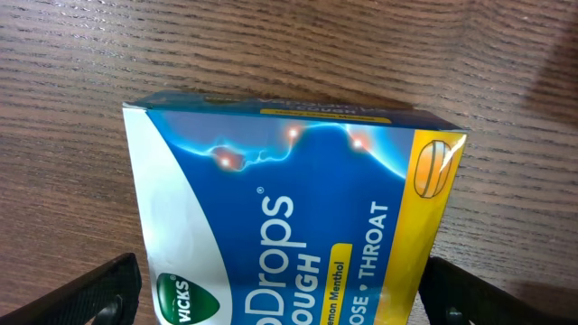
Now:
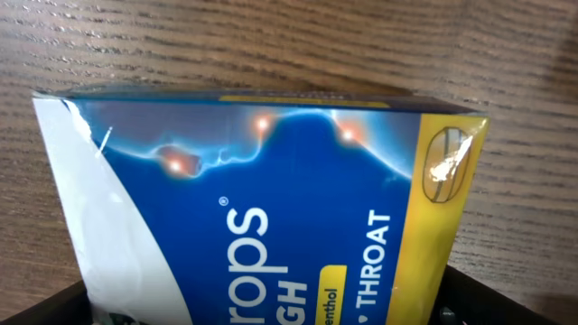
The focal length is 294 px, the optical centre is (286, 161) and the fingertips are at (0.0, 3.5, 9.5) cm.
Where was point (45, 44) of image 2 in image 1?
[114, 57]
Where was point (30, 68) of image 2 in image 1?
[100, 75]
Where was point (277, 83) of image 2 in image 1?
[301, 94]
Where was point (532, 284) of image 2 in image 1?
[512, 273]
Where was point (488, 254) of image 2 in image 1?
[474, 244]
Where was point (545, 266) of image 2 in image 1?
[524, 258]
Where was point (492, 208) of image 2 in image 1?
[479, 206]
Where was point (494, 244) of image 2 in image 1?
[479, 236]
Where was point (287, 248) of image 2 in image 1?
[307, 228]
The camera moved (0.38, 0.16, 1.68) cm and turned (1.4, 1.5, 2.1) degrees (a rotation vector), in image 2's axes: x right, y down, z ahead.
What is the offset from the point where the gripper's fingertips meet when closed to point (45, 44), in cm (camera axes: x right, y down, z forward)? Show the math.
In image 1: (114, 57)
Lens distortion: small
Corrected for the turn = (114, 57) rotated by (-1.4, -1.5, -2.1) degrees = (101, 70)
Shift in x = 101 - 45 = 56 px
Pixels from centre = 101 - 286 = -185 px
Depth = (focal length · move right - pixels from centre · move ahead) / shift = (294 · 0.38 - (-185) · 1.68) / 56 = (111.72 - (-310.8)) / 56 = 422.52 / 56 = 7.5 cm
Right of the camera = (x - centre x) · depth / focal length = (45 - 286) · 7.5 / 294 = -6.1 cm
Down from the camera = (y - centre y) · depth / focal length = (44 - 161) · 7.5 / 294 = -3.0 cm
From the fingertips = (right, down, depth) - fingertips = (-6.1, -3.0, 7.5) - (0.0, 3.5, 9.5) = (-6.1, -6.5, -2.0) cm
Between the fingers? no
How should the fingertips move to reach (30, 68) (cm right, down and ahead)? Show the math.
In image 1: (100, 75)
Lens distortion: small
Corrected for the turn = (100, 75) rotated by (-1.4, -1.5, -2.1) degrees = (87, 88)
Shift in x = 87 - 30 = 57 px
Pixels from centre = 87 - 286 = -199 px
Depth = (focal length · move right - pixels from centre · move ahead) / shift = (294 · 0.38 - (-199) · 1.68) / 57 = (111.72 - (-334.32)) / 57 = 446.04 / 57 = 7.8 cm
Right of the camera = (x - centre x) · depth / focal length = (30 - 286) · 7.8 / 294 = -6.8 cm
Down from the camera = (y - centre y) · depth / focal length = (68 - 161) · 7.8 / 294 = -2.5 cm
From the fingertips = (right, down, depth) - fingertips = (-6.8, -2.5, 7.8) - (0.0, 3.5, 9.5) = (-6.8, -6.0, -1.7) cm
Between the fingers? no
